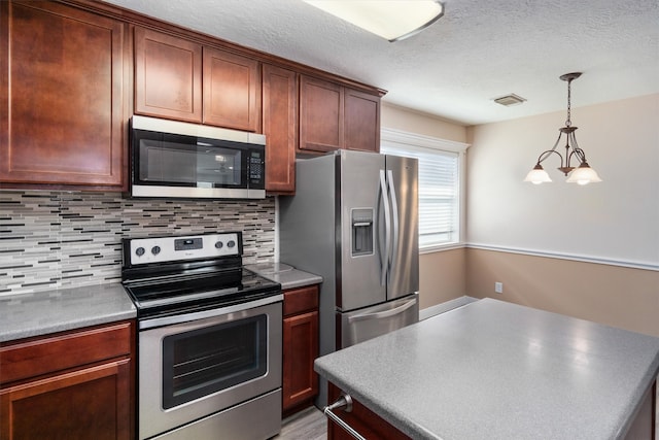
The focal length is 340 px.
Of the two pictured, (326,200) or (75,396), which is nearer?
(75,396)

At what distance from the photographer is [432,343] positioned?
4.02 feet

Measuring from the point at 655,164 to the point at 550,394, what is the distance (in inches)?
124

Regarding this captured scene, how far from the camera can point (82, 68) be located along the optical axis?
5.41 feet

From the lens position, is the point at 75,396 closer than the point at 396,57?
Yes

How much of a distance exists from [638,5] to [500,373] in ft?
6.20

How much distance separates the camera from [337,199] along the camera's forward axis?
84.3 inches

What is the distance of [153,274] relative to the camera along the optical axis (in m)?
2.04

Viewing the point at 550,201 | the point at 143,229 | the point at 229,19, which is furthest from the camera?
the point at 550,201

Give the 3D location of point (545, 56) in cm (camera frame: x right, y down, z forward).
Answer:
(141, -107, 219)

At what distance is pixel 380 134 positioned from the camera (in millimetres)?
3115

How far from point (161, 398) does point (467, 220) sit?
12.7 feet

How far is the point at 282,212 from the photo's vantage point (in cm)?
264

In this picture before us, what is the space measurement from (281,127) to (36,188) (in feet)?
4.51

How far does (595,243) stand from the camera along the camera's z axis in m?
3.24

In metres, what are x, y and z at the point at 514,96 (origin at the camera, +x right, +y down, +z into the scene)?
(1.65, -1.11, 3.00)

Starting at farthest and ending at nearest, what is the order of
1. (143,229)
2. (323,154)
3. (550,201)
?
(550,201) → (323,154) → (143,229)

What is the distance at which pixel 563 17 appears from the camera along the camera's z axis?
5.69ft

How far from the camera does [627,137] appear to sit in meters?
3.04

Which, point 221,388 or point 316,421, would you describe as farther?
point 316,421

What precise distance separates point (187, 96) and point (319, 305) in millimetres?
1528

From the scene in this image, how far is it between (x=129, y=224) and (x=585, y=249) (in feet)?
13.0

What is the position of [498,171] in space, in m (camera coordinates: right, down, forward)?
(2.01, -0.57, 3.98)
